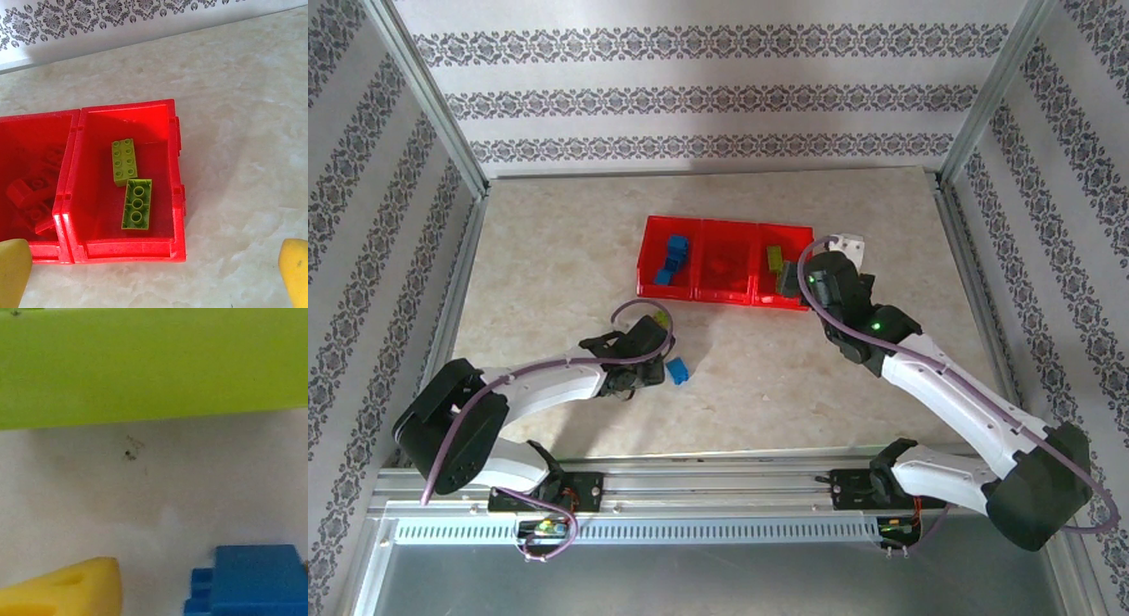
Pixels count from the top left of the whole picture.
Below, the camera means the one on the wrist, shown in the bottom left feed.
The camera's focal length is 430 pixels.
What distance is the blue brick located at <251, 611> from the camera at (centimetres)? 7.2 centimeters
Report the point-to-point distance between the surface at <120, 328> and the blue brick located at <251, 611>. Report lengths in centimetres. 5.2 centimeters
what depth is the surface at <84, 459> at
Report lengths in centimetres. 10.4 centimeters
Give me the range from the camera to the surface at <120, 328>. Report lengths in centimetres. 6.9 centimeters
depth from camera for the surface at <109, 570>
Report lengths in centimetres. 9.0 centimeters
